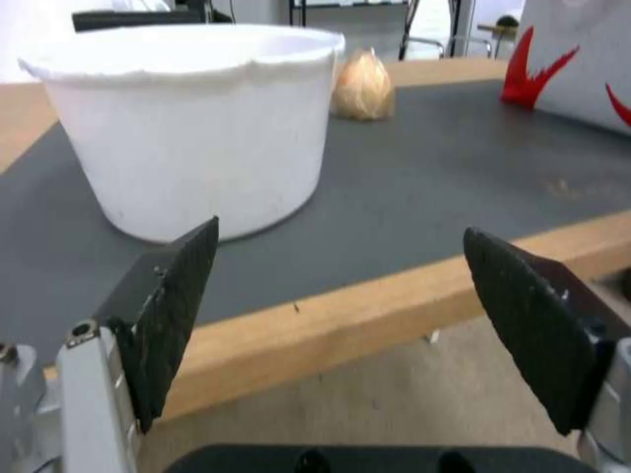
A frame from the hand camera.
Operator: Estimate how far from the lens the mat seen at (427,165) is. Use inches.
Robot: 13.2
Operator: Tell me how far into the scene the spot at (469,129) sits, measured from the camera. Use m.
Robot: 0.421
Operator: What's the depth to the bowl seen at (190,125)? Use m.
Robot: 0.181
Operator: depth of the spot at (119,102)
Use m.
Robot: 0.170
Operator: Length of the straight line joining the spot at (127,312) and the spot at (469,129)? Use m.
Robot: 0.440
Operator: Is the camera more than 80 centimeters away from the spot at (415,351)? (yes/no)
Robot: yes
